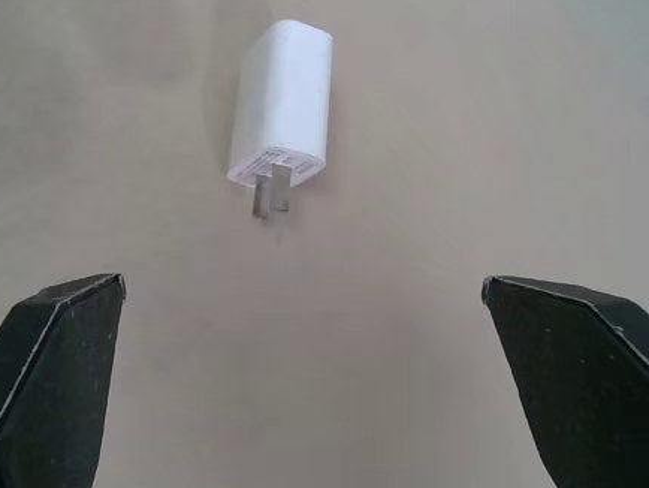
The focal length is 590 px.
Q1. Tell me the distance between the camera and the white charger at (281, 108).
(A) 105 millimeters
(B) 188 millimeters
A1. B

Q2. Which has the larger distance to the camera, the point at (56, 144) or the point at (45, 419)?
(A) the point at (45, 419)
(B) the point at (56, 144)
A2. B

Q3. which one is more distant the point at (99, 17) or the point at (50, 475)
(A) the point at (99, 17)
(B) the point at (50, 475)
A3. A

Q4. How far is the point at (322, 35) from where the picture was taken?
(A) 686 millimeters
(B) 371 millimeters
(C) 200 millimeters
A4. C

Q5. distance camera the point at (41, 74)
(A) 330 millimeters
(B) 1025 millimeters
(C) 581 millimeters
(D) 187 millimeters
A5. D

